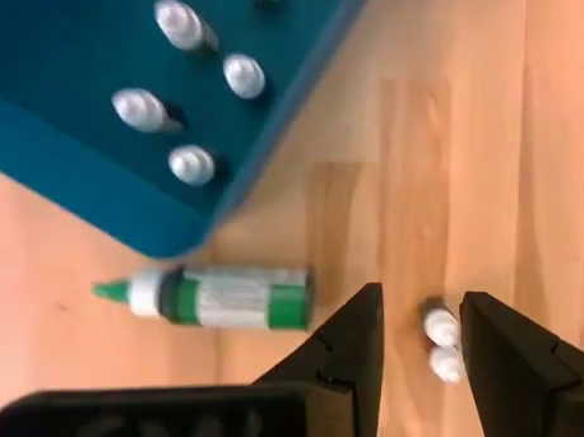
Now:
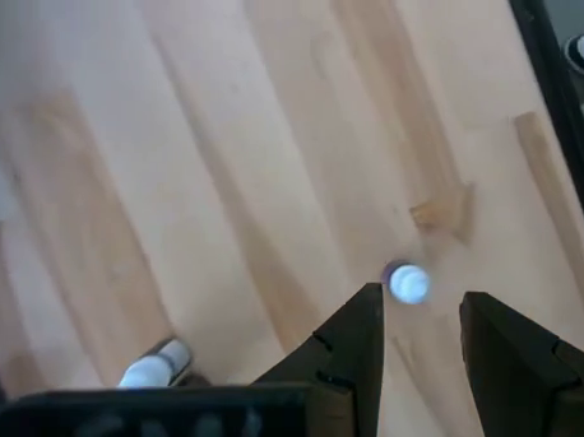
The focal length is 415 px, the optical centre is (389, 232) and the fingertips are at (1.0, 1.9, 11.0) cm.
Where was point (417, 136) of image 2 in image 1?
out of view
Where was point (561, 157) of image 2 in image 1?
out of view
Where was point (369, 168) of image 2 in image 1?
out of view
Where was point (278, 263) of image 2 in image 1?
[537, 271]
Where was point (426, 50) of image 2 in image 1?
out of view
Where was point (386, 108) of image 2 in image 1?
out of view
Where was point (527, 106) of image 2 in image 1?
out of view
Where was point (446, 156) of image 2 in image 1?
out of view
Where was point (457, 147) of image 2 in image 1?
out of view
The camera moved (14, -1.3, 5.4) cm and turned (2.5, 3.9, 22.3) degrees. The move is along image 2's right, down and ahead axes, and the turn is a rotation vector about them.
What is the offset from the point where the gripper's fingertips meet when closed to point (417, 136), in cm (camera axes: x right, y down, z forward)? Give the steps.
Same point in image 1: out of view, so can't triangulate
Depth ≈ 22.7 cm
Right of the camera = (x − centre x) × depth / focal length = (417 − 389) × 22.7 / 415 = 1.5 cm
Down from the camera = (y − centre y) × depth / focal length = (136 − 232) × 22.7 / 415 = -5.3 cm
From the fingertips = (right, down, depth) − fingertips = (1.5, -5.3, 22.7) − (1.0, 1.9, 11.0) = (0.5, -7.2, 11.7) cm
Is that point where the fingertips would close? no
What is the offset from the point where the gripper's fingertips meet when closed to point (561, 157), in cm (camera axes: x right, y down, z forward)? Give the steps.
Same point in image 1: out of view, so can't triangulate
Depth ≈ 24.2 cm
Right of the camera = (x − centre x) × depth / focal length = (561 − 389) × 24.2 / 415 = 10.0 cm
Down from the camera = (y − centre y) × depth / focal length = (157 − 232) × 24.2 / 415 = -4.4 cm
From the fingertips = (right, down, depth) − fingertips = (10.0, -4.4, 24.2) − (1.0, 1.9, 11.0) = (9.0, -6.3, 13.2) cm
Is that point where the fingertips would close? no
